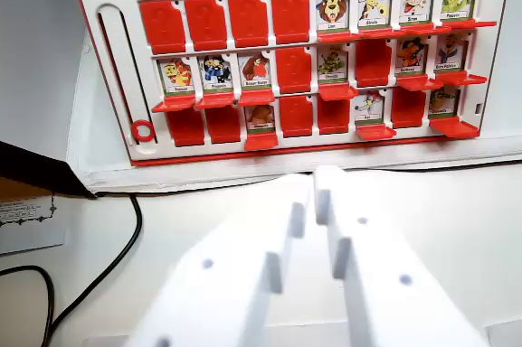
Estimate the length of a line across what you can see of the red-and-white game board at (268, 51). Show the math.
Physical size ≈ 31.5 cm
Edges: (97, 51), (494, 51)
Size in pixels = 494 - 97 = 397 px
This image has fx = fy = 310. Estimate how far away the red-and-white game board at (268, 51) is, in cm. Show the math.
Depth = focal length * physical size / size in pixels = 310 * 31.5 / 397 = 24.6 cm
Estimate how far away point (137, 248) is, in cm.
26.9
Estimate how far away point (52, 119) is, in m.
0.28
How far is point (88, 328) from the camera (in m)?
0.24
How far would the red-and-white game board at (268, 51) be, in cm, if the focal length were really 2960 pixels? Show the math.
Depth = focal length * physical size / size in pixels = 2960 * 31.5 / 397 = 234.9 cm
